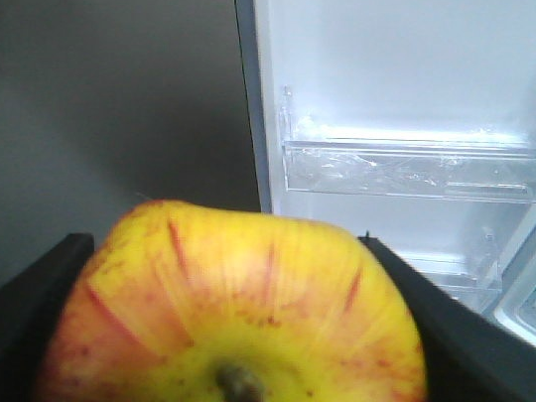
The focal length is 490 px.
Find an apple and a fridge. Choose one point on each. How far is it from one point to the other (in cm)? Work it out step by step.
Apple: at (201, 303), depth ≈ 7.7 cm
Fridge: at (392, 40), depth ≈ 45.2 cm
Offset across the image ≈ 19.8 cm
Depth offset = 45.2 - 7.7 = 37.5 cm
Distance = sqrt(offset across the image^2 + depth offset^2) = sqrt(19.8^2 + 37.5^2) = 42.4 cm
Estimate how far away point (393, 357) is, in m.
0.078
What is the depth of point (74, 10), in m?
2.100
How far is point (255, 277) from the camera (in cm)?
8.0
